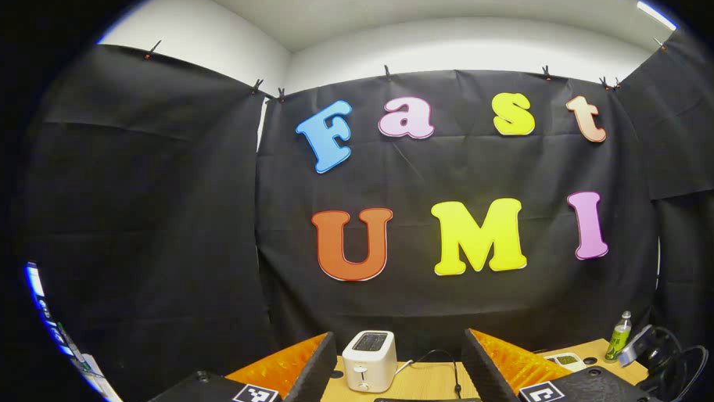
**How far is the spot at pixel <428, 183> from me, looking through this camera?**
33.7 inches

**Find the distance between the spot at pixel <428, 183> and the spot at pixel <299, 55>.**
69.7 inches

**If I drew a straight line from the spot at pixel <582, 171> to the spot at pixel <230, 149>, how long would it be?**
55.7 inches

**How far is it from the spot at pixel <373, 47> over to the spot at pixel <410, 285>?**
67.5 inches

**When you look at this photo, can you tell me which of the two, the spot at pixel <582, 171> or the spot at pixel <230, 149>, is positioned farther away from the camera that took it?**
The spot at pixel <230, 149>

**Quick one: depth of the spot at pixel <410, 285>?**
30.8 inches

